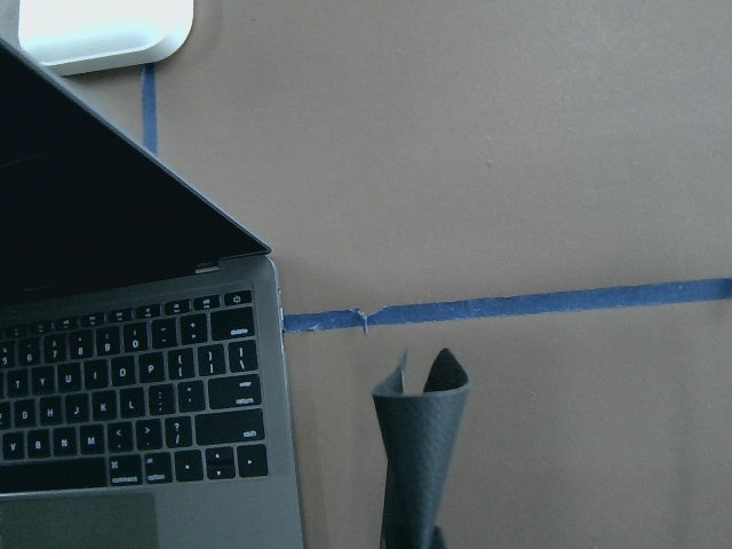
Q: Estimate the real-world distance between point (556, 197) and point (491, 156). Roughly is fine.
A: ~0.04 m
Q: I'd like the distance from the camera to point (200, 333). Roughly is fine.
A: ~0.30 m
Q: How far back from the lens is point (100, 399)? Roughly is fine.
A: ~0.31 m
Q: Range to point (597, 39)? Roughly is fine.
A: ~0.27 m
